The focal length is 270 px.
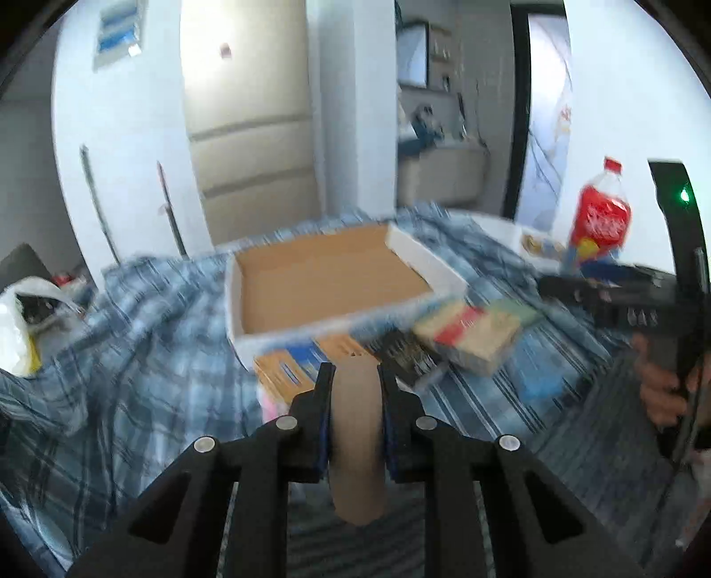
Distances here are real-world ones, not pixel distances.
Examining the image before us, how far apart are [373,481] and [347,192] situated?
1548mm

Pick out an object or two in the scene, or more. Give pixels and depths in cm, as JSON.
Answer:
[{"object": "open cardboard box", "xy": [329, 276], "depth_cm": 35.8}]

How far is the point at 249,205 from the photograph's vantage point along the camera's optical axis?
1.044 m

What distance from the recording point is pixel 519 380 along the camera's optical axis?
0.647 feet

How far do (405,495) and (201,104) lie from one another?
1.201 metres

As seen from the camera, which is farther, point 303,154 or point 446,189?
point 446,189

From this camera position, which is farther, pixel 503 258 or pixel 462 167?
pixel 462 167

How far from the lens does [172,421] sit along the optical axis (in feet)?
0.589

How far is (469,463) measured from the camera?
5.9cm

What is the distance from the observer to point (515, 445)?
6.3 centimetres

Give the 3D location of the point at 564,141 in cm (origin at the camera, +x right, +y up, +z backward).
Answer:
(137.8, 104.4, -116.9)

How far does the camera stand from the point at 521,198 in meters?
1.683

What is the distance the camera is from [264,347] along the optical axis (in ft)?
0.703

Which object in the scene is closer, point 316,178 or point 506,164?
point 316,178

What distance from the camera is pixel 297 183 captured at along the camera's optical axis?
1098mm

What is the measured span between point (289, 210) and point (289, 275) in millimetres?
892

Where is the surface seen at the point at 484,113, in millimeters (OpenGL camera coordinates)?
(996, 1442, -1570)

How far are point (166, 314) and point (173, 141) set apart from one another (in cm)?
139.8
